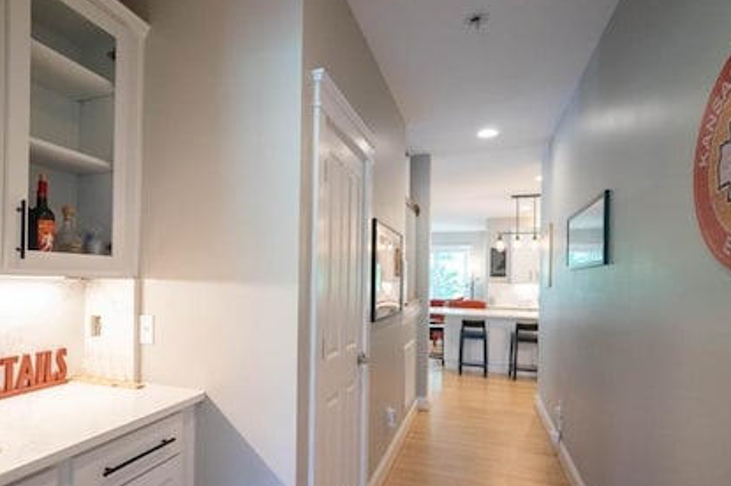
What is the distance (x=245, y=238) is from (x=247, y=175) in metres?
0.24

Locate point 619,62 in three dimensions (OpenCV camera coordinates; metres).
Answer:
(1.20, -0.86, 2.32)

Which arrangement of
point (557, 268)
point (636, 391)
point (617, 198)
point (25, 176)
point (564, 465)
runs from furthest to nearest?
point (557, 268), point (564, 465), point (617, 198), point (636, 391), point (25, 176)

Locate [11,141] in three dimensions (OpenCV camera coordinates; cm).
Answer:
(-111, -32, 116)

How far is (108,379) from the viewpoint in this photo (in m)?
1.59

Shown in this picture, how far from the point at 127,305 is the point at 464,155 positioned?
13.8 ft

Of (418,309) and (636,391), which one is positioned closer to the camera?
(636,391)

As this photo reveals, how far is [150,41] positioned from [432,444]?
345 cm

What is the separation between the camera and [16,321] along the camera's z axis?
55.7 inches

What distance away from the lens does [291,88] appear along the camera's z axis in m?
1.54

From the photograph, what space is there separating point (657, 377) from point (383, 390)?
1.58 m

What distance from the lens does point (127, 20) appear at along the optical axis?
1620 millimetres

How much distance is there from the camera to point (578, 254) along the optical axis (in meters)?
2.89

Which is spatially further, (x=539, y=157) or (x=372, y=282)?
(x=539, y=157)

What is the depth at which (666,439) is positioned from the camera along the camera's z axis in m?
1.59

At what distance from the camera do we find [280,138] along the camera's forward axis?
1531 mm

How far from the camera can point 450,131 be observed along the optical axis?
418 centimetres

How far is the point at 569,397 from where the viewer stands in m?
3.11

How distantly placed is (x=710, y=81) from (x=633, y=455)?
146 centimetres

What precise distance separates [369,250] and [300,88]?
112cm

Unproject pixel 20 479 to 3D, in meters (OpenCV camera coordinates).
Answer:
(-0.87, 0.59, 0.86)

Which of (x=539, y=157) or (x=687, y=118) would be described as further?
(x=539, y=157)

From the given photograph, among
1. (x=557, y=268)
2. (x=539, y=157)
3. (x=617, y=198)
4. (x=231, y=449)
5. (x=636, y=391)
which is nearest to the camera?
(x=231, y=449)
